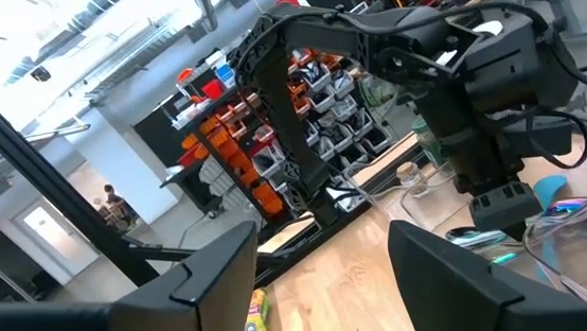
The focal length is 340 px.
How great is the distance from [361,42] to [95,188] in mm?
5366

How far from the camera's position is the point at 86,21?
363.2 cm

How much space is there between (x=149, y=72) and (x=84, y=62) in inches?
33.75

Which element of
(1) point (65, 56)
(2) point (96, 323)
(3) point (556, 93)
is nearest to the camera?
(2) point (96, 323)

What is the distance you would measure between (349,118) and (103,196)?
4.09 metres

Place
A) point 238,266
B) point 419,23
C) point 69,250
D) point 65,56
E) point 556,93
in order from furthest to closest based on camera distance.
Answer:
1. point 69,250
2. point 65,56
3. point 419,23
4. point 556,93
5. point 238,266

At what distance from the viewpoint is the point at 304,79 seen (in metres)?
2.28

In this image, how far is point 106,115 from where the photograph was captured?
15.499 feet

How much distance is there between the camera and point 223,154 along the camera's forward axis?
103.29 inches

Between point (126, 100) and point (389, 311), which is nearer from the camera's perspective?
point (389, 311)

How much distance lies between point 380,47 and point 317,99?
200.7 cm

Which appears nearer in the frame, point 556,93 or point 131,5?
point 556,93

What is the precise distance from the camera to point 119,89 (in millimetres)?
4681

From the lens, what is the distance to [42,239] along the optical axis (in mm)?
4485

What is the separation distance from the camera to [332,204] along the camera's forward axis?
2.322ft

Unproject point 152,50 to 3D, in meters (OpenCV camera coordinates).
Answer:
(-1.860, -1.509, 4.496)

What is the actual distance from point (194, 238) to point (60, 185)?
375.0cm

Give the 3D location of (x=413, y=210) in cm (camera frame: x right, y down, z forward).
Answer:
(21.1, 7.9, 60.0)

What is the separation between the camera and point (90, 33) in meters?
3.79

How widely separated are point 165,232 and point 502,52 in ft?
16.38

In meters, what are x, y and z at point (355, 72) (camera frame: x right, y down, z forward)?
(0.443, -0.662, 2.477)

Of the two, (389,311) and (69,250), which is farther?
(69,250)

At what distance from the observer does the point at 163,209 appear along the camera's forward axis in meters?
5.03
